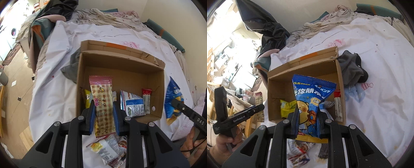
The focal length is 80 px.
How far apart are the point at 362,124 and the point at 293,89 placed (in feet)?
1.032

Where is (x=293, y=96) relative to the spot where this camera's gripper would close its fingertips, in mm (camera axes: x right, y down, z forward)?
(-66, 11, 231)

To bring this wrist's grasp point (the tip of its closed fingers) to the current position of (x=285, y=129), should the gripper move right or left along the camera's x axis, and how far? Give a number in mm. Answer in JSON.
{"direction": "left", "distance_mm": 22}

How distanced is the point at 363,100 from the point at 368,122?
0.083 m

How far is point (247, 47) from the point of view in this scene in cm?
215.6

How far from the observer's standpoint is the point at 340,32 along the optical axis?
50.9 cm

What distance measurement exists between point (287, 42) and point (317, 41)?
0.433 metres

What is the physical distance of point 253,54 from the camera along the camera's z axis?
2425 mm

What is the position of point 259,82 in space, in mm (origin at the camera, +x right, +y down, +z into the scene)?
(-1514, -124, 2215)

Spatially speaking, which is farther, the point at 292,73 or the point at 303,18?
the point at 303,18

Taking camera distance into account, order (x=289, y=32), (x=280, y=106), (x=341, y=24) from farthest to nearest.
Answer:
(x=289, y=32) > (x=341, y=24) > (x=280, y=106)

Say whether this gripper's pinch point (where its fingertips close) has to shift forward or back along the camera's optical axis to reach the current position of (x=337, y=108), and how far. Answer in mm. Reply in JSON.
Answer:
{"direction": "forward", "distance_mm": 107}

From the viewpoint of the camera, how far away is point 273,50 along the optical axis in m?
0.603

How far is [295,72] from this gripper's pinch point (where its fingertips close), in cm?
15.9

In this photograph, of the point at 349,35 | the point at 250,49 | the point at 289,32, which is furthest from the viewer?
the point at 250,49

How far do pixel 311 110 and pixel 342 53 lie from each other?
31.1 cm

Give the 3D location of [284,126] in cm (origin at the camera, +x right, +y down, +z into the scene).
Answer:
(-2.2, 3.9, 6.7)

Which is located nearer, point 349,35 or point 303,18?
point 349,35

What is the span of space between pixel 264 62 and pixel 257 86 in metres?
2.016

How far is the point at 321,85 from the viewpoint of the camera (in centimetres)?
10.8

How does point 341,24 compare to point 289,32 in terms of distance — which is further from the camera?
point 289,32

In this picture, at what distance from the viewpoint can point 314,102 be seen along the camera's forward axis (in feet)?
0.312

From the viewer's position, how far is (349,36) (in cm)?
39.8

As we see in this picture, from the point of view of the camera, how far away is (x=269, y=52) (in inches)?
22.99

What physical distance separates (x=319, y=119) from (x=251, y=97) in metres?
1.872

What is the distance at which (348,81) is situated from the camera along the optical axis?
0.872 ft

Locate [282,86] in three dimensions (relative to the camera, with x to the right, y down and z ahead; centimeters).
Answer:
(-12.3, 0.1, 37.9)
